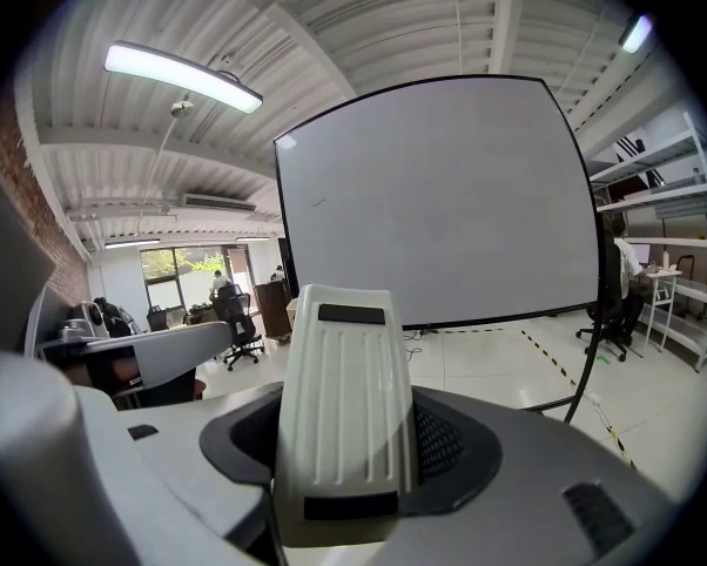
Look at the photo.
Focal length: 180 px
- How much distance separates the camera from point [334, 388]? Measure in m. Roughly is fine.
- Roughly 0.06 m
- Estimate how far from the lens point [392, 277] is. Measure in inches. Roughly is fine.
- Roughly 22 in
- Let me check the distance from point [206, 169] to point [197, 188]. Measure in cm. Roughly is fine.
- Roughly 57 cm
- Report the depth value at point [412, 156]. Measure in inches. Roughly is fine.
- Roughly 19 in
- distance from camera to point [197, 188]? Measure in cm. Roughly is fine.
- Roughly 220 cm
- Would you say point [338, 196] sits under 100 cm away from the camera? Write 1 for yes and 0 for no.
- 1
